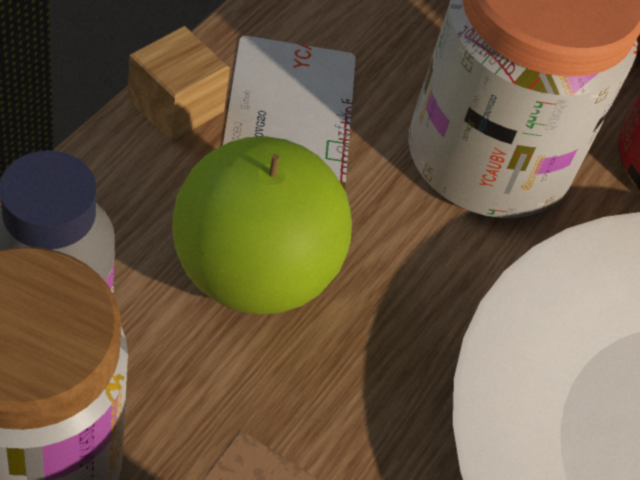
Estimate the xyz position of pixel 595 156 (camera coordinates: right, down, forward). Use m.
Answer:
(0.125, -0.038, 0.559)

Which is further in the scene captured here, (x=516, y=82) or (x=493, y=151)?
(x=493, y=151)

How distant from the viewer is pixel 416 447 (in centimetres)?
46.0

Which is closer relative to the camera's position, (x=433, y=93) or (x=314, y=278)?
(x=314, y=278)

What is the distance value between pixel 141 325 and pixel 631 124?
0.233 meters

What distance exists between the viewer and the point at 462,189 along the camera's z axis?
51.4 centimetres

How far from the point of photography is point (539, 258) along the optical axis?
49.4 cm

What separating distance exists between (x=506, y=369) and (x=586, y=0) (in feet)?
0.466

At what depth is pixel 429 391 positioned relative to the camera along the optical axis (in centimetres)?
47.5

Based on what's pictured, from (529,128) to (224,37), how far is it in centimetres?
16.2

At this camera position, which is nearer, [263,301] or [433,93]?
[263,301]

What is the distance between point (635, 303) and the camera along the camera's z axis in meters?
0.504

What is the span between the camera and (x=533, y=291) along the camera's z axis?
488 millimetres

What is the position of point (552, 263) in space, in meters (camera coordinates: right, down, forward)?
(0.093, 0.009, 0.496)

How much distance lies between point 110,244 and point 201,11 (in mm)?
1328

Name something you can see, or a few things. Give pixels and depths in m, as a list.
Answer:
- cube (177,83): 0.507 m

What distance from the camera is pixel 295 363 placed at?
0.473 meters

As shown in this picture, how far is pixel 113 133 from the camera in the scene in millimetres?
524
